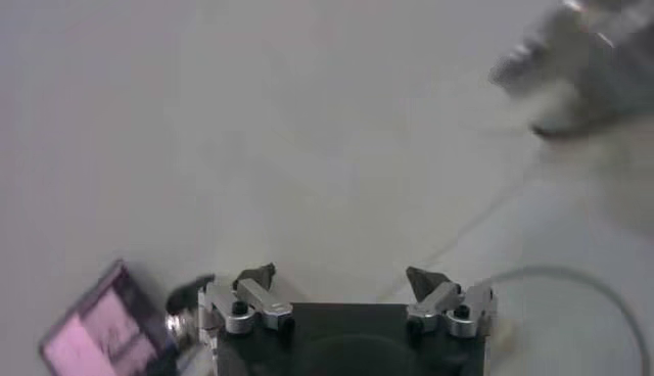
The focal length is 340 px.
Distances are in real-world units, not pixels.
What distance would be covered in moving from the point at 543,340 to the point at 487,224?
286mm

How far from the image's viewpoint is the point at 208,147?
0.706 m

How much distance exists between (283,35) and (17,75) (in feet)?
2.046

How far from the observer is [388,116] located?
64.4 centimetres

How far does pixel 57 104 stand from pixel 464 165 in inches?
34.87

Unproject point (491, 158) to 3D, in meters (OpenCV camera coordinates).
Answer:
(0.306, -0.058, 0.630)

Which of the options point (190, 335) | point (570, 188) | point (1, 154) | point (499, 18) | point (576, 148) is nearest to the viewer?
point (576, 148)

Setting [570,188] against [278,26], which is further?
[278,26]

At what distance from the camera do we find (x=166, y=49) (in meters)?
0.685

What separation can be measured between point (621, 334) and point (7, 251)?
3.873 feet

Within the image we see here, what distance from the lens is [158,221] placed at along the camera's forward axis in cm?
75.1

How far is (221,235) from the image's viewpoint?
0.735 m

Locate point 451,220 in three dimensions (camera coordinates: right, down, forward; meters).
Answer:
(0.241, 0.060, 0.659)

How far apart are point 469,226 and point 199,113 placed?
1.935 ft

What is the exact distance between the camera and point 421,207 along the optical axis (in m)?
0.664

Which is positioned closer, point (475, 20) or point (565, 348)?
point (565, 348)

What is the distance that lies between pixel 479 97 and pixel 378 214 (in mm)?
288

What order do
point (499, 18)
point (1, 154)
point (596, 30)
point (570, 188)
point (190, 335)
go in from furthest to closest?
point (1, 154) > point (190, 335) > point (499, 18) > point (570, 188) > point (596, 30)

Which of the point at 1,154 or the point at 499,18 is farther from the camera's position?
the point at 1,154

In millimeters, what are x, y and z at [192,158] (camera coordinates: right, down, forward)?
(-290, -66, 715)

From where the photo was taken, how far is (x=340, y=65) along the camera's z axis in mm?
641

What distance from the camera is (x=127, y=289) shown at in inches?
29.84

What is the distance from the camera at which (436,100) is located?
62.7 centimetres
